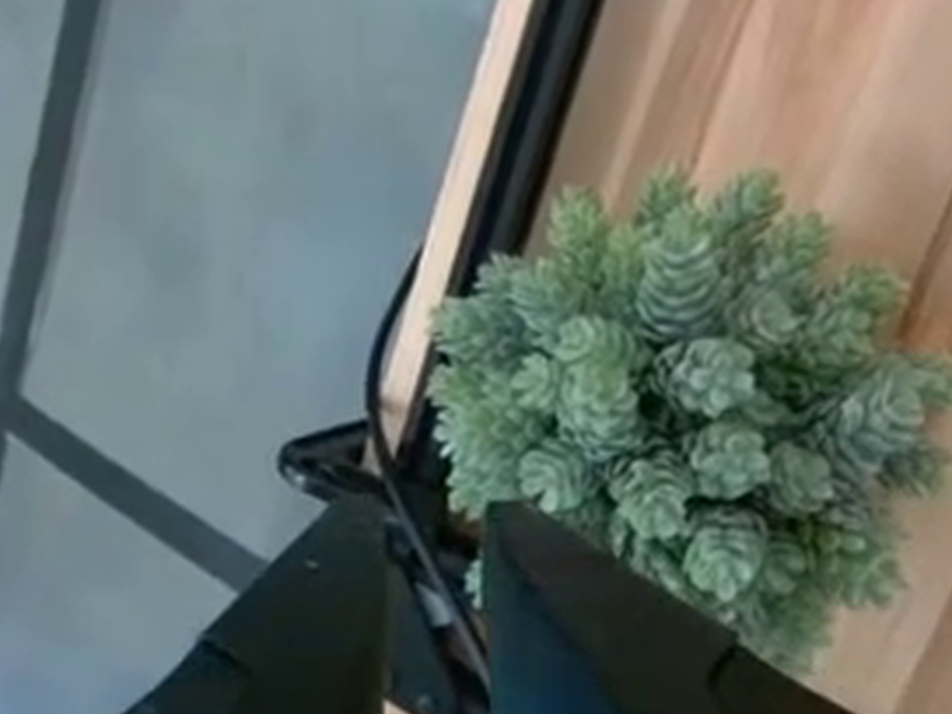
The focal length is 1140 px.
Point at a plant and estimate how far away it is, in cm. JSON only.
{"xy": [677, 393], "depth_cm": 29.1}
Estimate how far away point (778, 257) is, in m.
0.315
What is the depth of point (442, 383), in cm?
36.0
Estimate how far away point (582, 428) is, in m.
0.294
